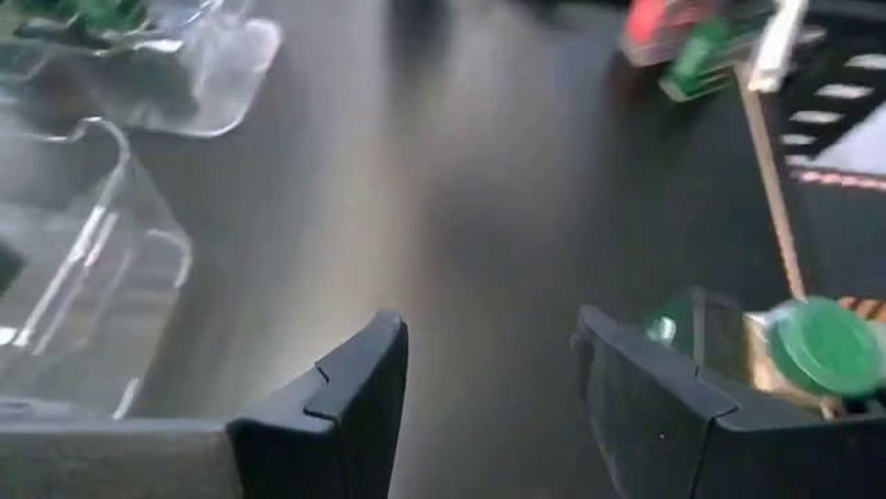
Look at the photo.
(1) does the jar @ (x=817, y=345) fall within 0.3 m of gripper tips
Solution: Yes.
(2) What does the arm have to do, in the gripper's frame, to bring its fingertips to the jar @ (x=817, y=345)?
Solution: Right 0.157 m, down 0.052 m and forward 0.079 m.
